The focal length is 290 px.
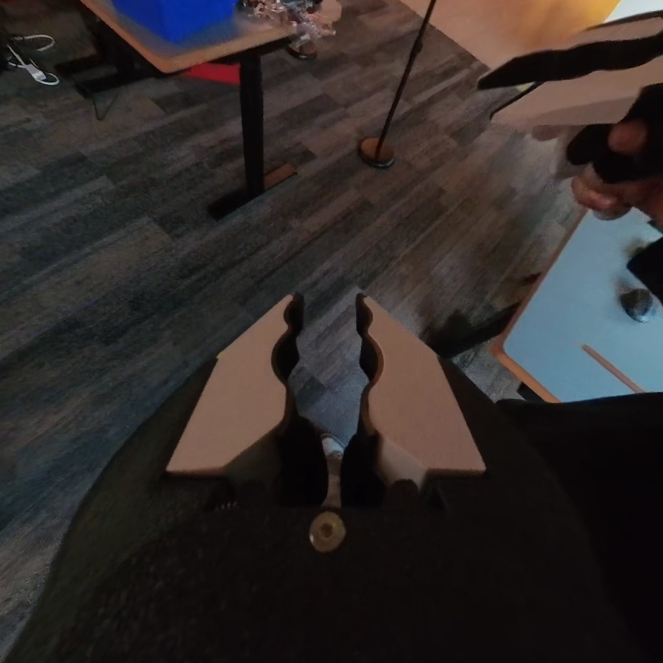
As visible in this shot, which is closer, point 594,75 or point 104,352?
point 594,75

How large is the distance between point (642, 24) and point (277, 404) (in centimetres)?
29.9

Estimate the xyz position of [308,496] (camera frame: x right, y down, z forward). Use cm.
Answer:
(-2.9, 20.0, 35.4)

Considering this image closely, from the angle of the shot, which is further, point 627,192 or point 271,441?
point 627,192

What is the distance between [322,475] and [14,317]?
145.0 cm

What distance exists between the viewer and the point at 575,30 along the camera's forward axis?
3324 millimetres

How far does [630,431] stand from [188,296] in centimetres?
141.6

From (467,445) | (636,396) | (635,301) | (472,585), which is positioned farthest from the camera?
(635,301)

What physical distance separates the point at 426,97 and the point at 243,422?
9.798ft

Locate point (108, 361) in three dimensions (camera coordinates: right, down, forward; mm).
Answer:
(-881, 116, 1150)

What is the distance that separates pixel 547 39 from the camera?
3.112m

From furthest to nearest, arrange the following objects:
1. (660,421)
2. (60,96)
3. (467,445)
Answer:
(60,96) → (660,421) → (467,445)

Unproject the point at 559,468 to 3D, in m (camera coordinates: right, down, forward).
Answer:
(0.177, 0.106, 0.226)

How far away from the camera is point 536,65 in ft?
0.601

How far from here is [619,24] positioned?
0.177 metres

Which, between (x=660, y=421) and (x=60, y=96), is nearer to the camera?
(x=660, y=421)

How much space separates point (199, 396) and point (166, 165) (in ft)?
6.244

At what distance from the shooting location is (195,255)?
4.560ft

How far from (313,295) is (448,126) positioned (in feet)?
6.053

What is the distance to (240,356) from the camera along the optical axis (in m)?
0.096

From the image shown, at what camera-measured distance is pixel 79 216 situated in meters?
1.336

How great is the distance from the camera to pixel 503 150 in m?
2.235

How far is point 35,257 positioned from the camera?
1.232m
